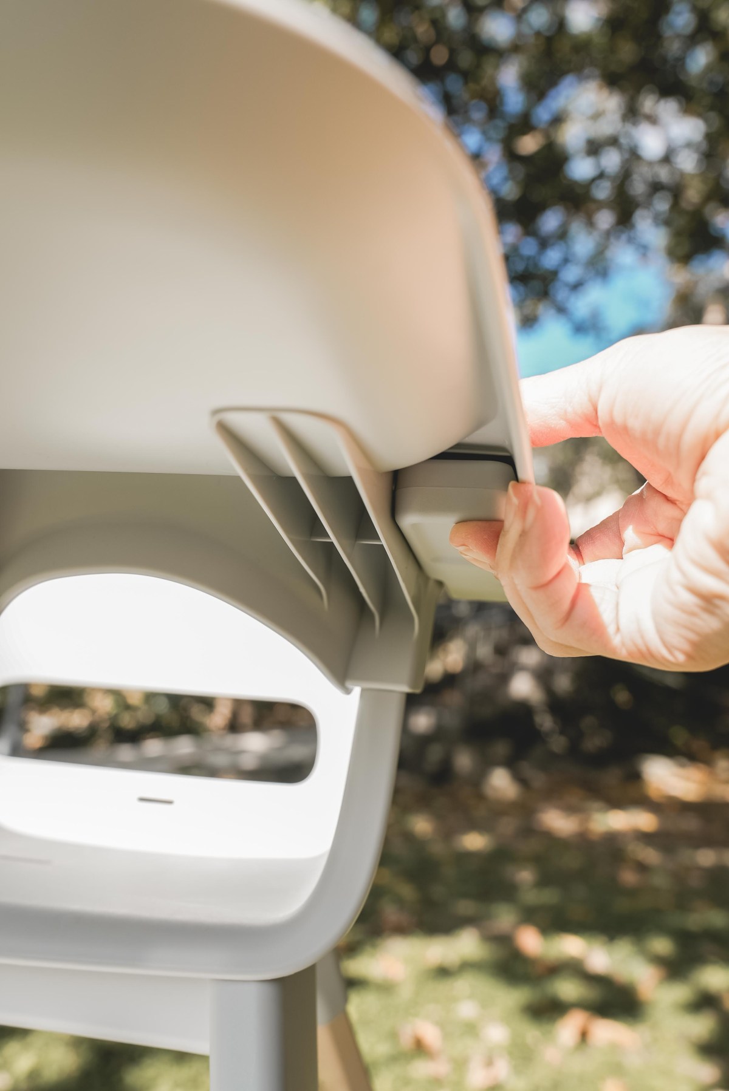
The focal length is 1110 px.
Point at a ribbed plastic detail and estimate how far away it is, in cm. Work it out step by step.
Location: (325, 505)
Edge pixels: (242, 409), (419, 614)
Span in pixels = √((419 - 242)² + (614 - 409)²) = 271 px
True span ≈ 9.2 cm
Distance from the camera = focal length · true span / span in pixels = 1110 · 9.2 / 271 = 37.7 cm
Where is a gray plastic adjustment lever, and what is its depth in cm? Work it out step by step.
Location: (446, 507)
Edge pixels: (448, 457), (454, 598)
Span in pixels = √((454 - 448)² + (598 - 457)²) = 141 px
True span ≈ 4.6 cm
Distance from the camera = focal length · true span / span in pixels = 1110 · 4.6 / 141 = 36.2 cm
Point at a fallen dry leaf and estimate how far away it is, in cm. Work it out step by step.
Location: (594, 1031)
Edge pixels: (556, 1026), (640, 1039)
Span in pixels = √((640 - 556)² + (1039 - 1026)²) = 85 px
True span ≈ 7.6 cm
Distance from the camera = focal length · true span / span in pixels = 1110 · 7.6 / 85 = 99.2 cm
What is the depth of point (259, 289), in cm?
26.1
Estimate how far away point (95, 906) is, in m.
0.407
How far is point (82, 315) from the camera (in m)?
0.274
